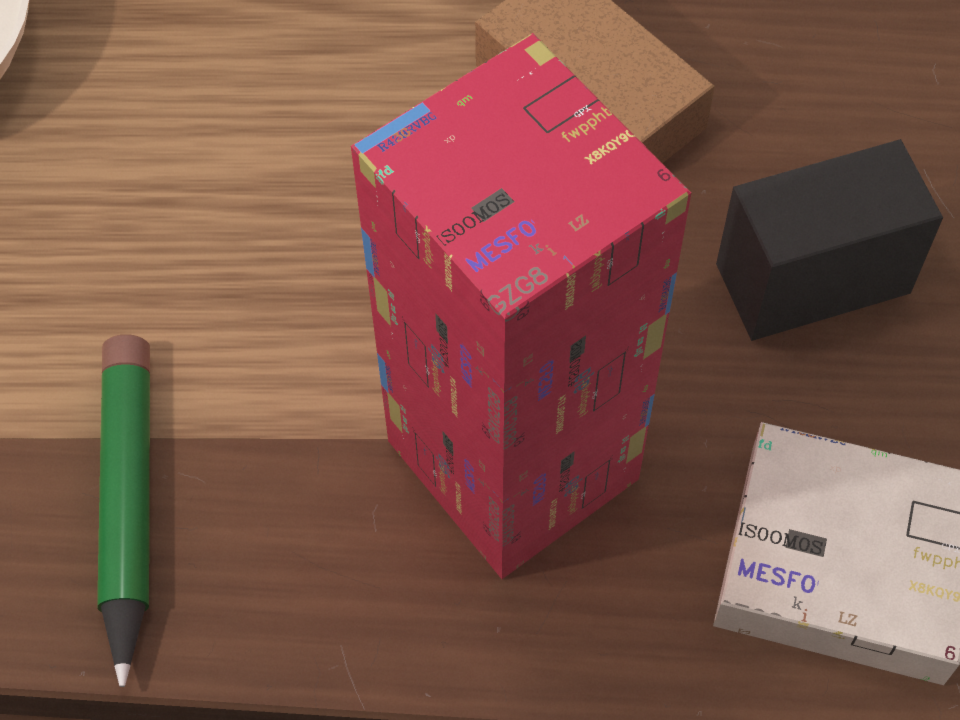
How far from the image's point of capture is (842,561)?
61.4 centimetres

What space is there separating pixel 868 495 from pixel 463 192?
227 millimetres

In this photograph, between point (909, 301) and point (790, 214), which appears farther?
point (909, 301)

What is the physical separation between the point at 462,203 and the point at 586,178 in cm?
3.6

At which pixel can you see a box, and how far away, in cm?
[847,554], 61.5 cm

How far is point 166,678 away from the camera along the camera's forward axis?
621 mm

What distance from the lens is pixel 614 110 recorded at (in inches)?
27.54

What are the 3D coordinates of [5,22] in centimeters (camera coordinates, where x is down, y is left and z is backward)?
(-14.6, 20.5, -74.0)

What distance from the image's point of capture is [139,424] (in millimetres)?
652

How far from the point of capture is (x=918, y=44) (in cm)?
75.4

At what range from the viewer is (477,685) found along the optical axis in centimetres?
61.9

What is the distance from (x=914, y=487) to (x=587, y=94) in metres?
0.221

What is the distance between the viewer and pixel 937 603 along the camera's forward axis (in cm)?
60.6

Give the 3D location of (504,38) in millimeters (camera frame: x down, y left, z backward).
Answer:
(-134, -10, -717)

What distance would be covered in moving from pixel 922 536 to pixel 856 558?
0.026 meters

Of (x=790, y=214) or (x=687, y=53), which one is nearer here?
(x=790, y=214)

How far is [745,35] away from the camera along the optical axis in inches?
29.79

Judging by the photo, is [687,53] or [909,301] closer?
[909,301]
